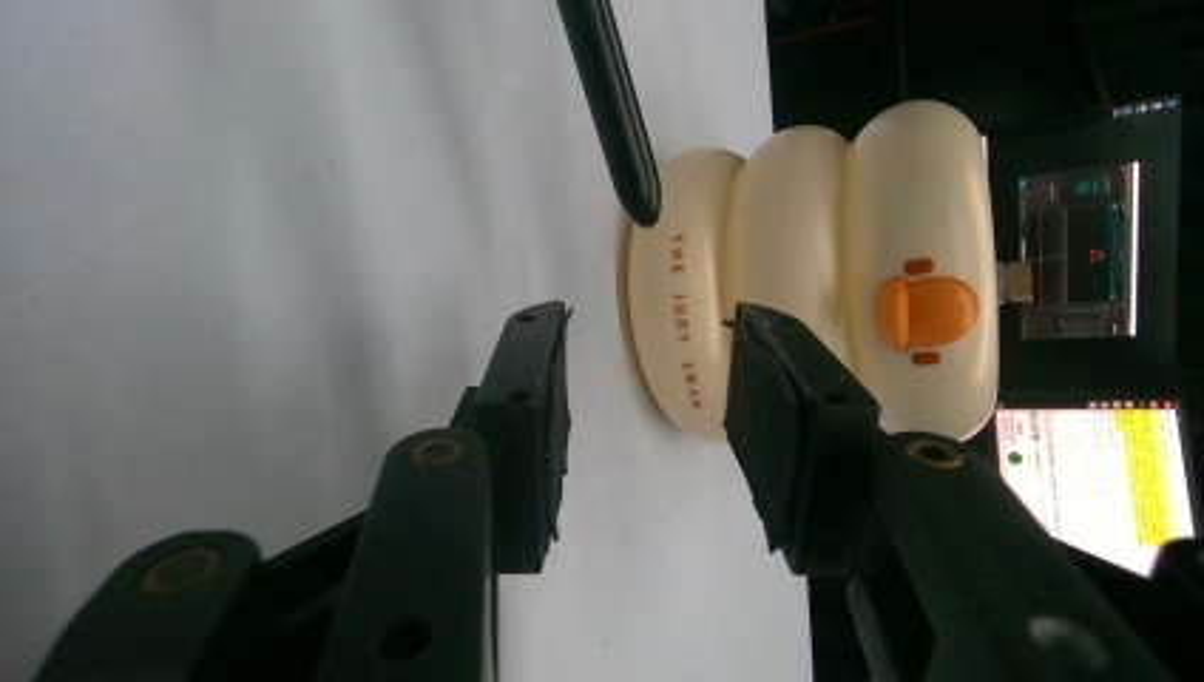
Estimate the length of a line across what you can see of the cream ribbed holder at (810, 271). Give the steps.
Actual size ≈ 9.3 cm
Edge pixels: (628, 272), (994, 267)
Apparent size = √((994 - 628)² + (272 - 267)²) = 366 px
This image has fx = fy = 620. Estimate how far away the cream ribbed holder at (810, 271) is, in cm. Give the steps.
Depth = focal length × actual size / apparent size = 620 × 9.3 / 366 = 15.8 cm
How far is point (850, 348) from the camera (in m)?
0.161
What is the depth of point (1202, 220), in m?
1.854
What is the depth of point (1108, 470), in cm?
186.0
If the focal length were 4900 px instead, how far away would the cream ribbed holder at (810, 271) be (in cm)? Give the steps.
Depth = focal length × actual size / apparent size = 4900 × 9.3 / 366 = 124.5 cm
